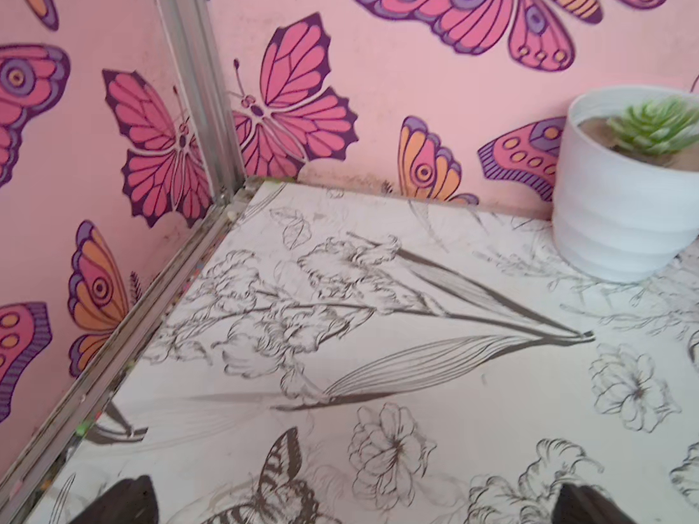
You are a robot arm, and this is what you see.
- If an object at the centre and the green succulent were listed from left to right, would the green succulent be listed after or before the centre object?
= after
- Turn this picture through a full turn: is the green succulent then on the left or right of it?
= right
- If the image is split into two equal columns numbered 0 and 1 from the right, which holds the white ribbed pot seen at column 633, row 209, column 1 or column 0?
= column 0
